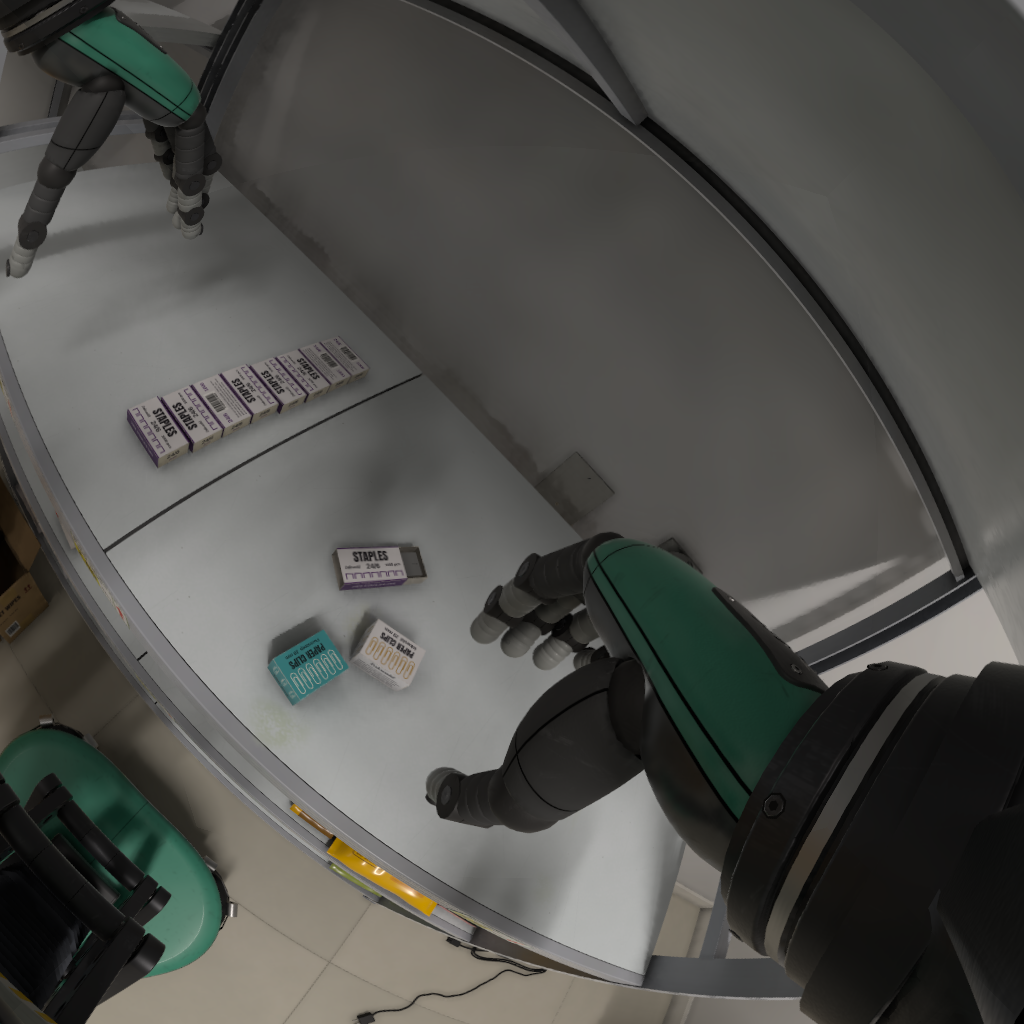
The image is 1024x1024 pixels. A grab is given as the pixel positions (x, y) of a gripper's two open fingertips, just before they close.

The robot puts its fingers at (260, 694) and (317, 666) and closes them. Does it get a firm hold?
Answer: No

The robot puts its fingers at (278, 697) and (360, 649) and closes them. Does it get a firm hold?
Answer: No

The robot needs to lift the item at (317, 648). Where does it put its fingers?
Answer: [[285, 640], [325, 700]]

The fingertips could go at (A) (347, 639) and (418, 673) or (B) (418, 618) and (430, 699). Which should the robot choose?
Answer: A

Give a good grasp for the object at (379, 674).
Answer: [[379, 616], [389, 702]]

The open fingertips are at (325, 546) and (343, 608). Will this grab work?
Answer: No

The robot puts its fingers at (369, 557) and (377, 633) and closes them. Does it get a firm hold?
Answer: No

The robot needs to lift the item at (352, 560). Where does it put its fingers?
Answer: [[372, 543], [387, 597]]

